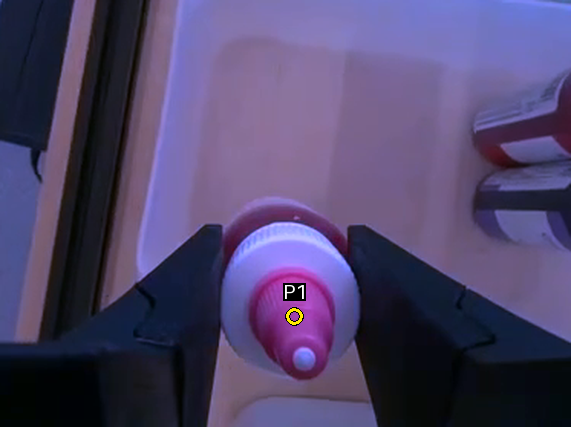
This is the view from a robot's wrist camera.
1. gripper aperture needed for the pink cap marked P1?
14 mm
